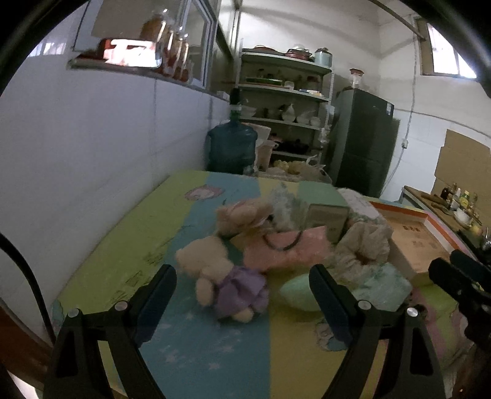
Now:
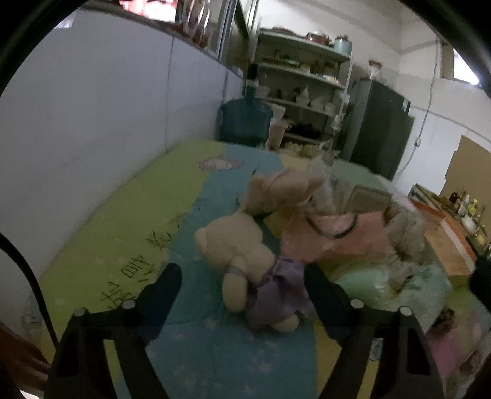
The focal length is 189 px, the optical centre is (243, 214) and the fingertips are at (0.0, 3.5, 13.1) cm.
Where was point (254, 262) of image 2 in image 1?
[217, 270]
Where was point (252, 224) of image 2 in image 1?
[218, 243]
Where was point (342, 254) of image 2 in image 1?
[291, 263]
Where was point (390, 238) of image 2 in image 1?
[346, 245]
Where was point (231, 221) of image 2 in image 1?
[202, 243]
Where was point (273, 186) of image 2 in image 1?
[231, 215]
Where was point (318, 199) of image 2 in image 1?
[277, 219]
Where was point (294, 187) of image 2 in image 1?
[247, 215]
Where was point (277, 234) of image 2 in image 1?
[242, 249]
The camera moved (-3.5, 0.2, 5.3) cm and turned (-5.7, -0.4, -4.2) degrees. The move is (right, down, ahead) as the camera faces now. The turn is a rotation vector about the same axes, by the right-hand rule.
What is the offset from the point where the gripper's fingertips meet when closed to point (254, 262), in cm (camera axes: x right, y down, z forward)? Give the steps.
In image 1: (217, 270)
Lens distortion: small
With the camera's turn undone = (217, 270) rotated by (5.7, 0.4, 4.2) degrees = (216, 248)
Shift in x = 216 − 254 = -38 px
Pixels from centre = 216 − 243 = -27 px
Depth = (focal length × move right − pixels from centre × move ahead) / shift = (189 × (-3.5) − (-27) × 5.3) / (-38) = (-661.5 − (-143.1)) / (-38) = -518.4 / (-38) = 13.6 cm
Right of the camera = (x − centre x) × depth / focal length = (254 − 243) × 13.6 / 189 = 0.8 cm
Down from the camera = (y − centre y) × depth / focal length = (262 − 214) × 13.6 / 189 = 3.5 cm
From the fingertips = (right, down, depth) − fingertips = (0.8, 3.5, 13.6) − (0.0, 3.5, 13.1) = (0.8, 0.0, 0.5) cm
Would the fingertips close on that exact spot? maybe
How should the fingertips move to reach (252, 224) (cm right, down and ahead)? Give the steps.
In image 1: (218, 243)
Lens distortion: small
With the camera's turn undone = (218, 243) rotated by (5.7, 0.4, 4.2) degrees = (218, 222)
Shift in x = 218 − 252 = -34 px
Pixels from centre = 218 − 243 = -25 px
Depth = (focal length × move right − pixels from centre × move ahead) / shift = (189 × (-3.5) − (-25) × 5.3) / (-34) = (-661.5 − (-132.5)) / (-34) = -529 / (-34) = 15.6 cm
Right of the camera = (x − centre x) × depth / focal length = (252 − 243) × 15.6 / 189 = 0.7 cm
Down from the camera = (y − centre y) × depth / focal length = (224 − 214) × 15.6 / 189 = 0.8 cm
From the fingertips = (right, down, depth) − fingertips = (0.7, 0.8, 15.6) − (0.0, 3.5, 13.1) = (0.7, -2.7, 2.5) cm
Would the fingertips close on that exact spot? no
